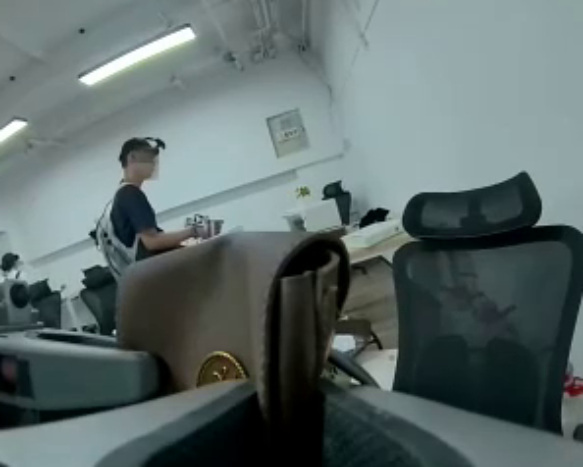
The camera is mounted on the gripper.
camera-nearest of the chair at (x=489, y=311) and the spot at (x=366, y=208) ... chair at (x=489, y=311)
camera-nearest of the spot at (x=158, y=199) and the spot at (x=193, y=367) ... spot at (x=193, y=367)
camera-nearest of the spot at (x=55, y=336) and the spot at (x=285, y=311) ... spot at (x=285, y=311)
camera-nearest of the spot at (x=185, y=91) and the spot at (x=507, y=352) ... spot at (x=507, y=352)
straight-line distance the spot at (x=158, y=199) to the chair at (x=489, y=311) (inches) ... 159.9
